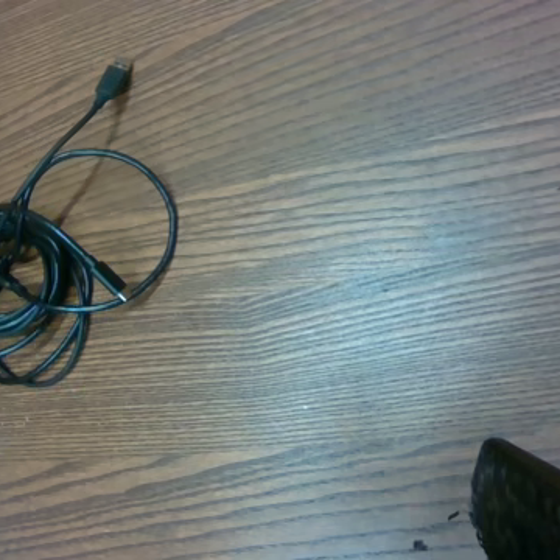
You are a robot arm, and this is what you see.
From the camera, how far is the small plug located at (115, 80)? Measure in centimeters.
~35.6cm.
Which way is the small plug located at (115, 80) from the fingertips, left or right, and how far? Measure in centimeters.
Left by 8.3cm.
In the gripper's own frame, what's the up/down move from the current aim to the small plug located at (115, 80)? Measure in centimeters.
Up by 5.1cm.
